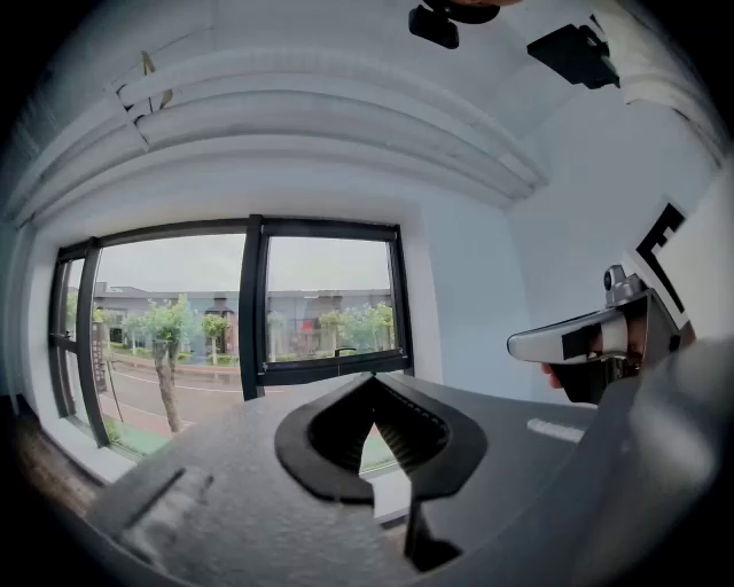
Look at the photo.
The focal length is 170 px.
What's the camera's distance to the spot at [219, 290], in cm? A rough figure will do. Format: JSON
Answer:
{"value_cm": 78}
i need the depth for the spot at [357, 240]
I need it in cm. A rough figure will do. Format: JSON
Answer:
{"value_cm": 109}
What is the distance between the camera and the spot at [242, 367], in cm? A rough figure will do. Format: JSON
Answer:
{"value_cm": 70}
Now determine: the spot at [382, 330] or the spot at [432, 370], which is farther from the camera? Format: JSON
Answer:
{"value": "spot at [382, 330]"}
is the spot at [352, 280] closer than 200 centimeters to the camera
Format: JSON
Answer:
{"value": true}
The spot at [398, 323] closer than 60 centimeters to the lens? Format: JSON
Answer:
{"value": false}
